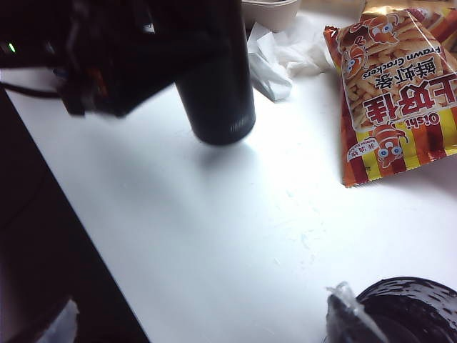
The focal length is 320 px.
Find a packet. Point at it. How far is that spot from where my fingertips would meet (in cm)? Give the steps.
Where the fingertips would meet: at (202, 297), depth ~ 9.6 cm
Packet: at (398, 76), depth ~ 29.2 cm
Forward = object depth - fingertip depth = 29.2 - 9.6 = 19.6 cm
Right of the fingertips ~ 15.8 cm
Down from the fingertips ~ -12.1 cm
Total distance = sqrt(forward**2 + right**2 + down**2) = sqrt(19.6**2 + 15.8**2 + (-12.1)**2) = 27.9 cm
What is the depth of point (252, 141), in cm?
35.1
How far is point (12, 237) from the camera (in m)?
0.320
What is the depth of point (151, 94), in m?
0.214
